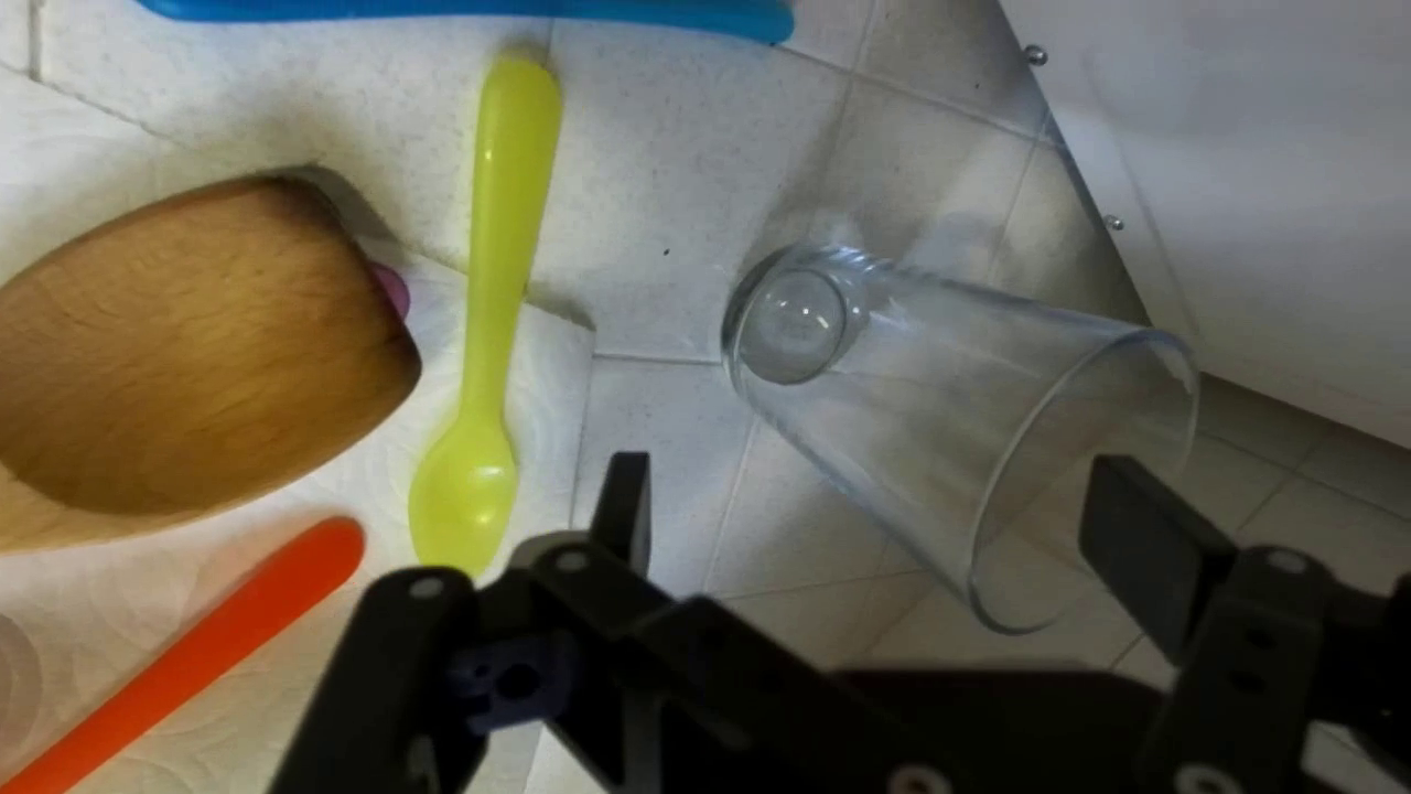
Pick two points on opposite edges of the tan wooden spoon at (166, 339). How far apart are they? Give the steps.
Physical size ~ 6.9 cm
Endpoints: (121, 218), (230, 509)
Size in pixels = sqrt((230 - 121)**2 + (509 - 218)**2) = 311 px
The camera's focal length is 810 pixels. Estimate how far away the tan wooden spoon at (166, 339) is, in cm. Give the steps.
Depth = focal length * physical size / size in pixels = 810 * 6.9 / 311 = 18.0 cm
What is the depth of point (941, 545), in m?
0.197
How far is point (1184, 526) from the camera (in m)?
0.128
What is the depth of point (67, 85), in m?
0.172
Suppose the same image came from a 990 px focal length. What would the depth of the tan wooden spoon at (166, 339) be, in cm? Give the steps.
Depth = focal length * physical size / size in pixels = 990 * 6.9 / 311 = 22.0 cm
